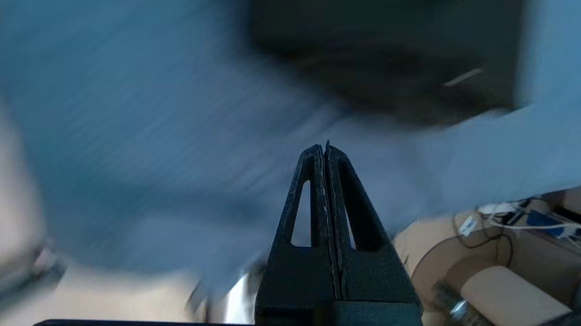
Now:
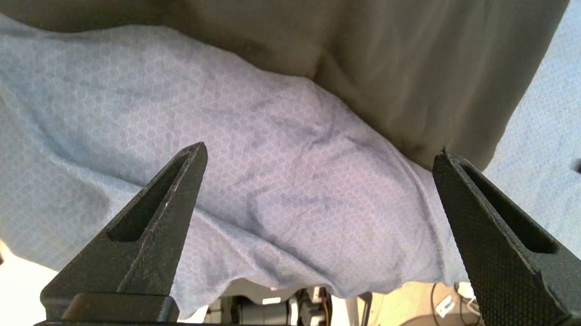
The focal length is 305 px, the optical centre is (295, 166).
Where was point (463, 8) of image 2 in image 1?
out of view
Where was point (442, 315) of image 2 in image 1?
[466, 234]
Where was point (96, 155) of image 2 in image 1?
[108, 189]
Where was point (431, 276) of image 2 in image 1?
[431, 214]
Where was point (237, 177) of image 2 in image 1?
[232, 175]
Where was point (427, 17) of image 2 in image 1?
out of view
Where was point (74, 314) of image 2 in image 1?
on the gripper
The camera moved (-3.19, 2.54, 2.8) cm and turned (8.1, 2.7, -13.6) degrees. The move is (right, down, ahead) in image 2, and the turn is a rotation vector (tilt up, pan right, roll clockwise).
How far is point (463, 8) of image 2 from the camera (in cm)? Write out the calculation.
Match in image 1: out of view, so can't triangulate
Estimated depth ≈ 27.3 cm
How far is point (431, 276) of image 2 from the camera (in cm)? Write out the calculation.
Match in image 1: (431, 214)
Lens distortion: small
Corrected for the turn = (431, 214) rotated by (-8.1, -2.7, 13.6) degrees = (399, 288)
Disparity in x = 399 - 431 = -32 px
Pixels from centre = 399 - 295 = 104 px
Depth = (focal length × move right - pixels from centre × move ahead) / disparity = (305 × (-3.19) - 104 × 2.8) / (-32) = (-972.95 - 291.2) / (-32) = -1264.15 / (-32) = 39.5 cm
